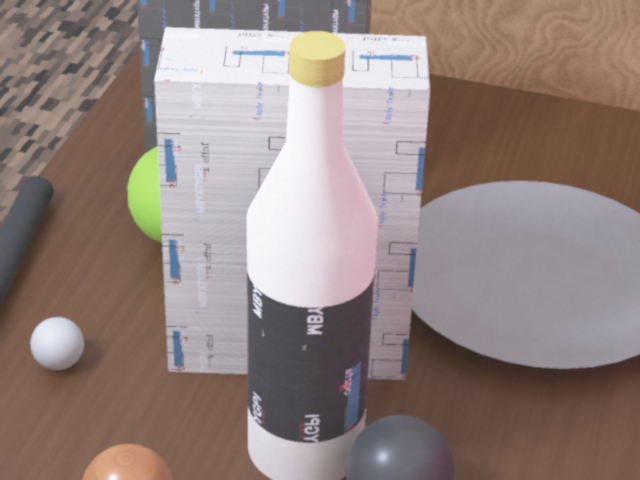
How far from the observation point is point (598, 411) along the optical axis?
3.313 ft

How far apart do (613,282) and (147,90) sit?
38.3 cm

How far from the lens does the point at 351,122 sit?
90.0cm

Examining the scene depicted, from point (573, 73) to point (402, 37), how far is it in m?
0.523

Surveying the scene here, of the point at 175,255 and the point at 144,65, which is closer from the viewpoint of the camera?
the point at 175,255

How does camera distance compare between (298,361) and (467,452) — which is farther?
(467,452)

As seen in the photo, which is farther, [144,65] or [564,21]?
[564,21]

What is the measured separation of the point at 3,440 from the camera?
97.3cm

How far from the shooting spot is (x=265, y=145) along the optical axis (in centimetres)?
91.2

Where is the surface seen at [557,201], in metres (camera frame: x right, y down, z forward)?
(0.188, -0.030, 1.177)

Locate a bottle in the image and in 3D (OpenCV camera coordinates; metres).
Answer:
(310, 282), at (-0.005, 0.024, 0.845)

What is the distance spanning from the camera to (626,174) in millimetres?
1234

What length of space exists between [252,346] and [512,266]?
0.965ft

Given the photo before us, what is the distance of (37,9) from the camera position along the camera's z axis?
9.110 feet

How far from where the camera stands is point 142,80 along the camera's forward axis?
113.9 centimetres

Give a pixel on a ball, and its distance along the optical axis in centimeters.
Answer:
(57, 343), 100.5 centimeters

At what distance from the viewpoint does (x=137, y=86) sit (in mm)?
1322

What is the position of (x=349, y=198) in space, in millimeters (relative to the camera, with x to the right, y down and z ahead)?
(17, -23, 834)

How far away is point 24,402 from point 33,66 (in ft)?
5.557
